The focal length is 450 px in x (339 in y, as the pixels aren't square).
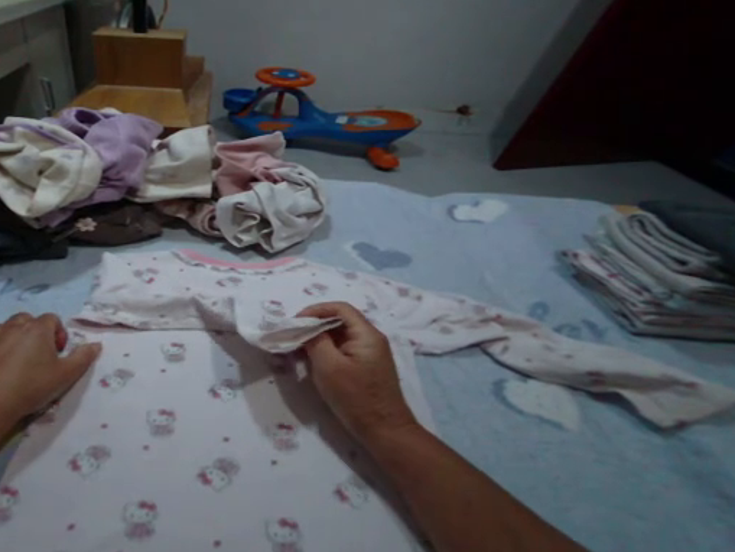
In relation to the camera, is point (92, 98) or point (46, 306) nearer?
point (46, 306)

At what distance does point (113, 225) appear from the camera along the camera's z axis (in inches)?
18.05

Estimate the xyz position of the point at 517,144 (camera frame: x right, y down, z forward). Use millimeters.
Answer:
(609, -755, 2186)

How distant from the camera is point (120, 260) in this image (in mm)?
445

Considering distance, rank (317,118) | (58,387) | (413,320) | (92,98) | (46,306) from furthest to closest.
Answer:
(317,118) > (92,98) > (413,320) > (46,306) > (58,387)

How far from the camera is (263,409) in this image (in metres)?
0.389

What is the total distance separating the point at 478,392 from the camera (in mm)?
484

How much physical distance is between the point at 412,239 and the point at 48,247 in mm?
467

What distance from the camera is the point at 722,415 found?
0.509m

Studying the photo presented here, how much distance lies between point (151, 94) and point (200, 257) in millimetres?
561

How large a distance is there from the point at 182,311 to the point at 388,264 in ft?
0.909

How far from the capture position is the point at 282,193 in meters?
0.530

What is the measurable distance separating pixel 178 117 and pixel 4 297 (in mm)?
527

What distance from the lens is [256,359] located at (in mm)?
425

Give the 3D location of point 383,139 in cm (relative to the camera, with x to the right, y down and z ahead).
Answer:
(7.2, -75.0, 192.8)

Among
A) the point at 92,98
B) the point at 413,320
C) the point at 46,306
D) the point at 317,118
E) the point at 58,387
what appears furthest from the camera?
the point at 317,118

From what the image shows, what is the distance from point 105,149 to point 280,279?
0.276m

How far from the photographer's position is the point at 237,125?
6.013 ft

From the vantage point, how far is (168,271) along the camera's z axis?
0.470m

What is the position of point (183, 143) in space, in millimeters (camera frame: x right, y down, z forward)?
(-204, -205, 475)

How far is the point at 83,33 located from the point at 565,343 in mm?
1361

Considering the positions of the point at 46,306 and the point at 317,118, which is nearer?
the point at 46,306

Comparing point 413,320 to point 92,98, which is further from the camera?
point 92,98
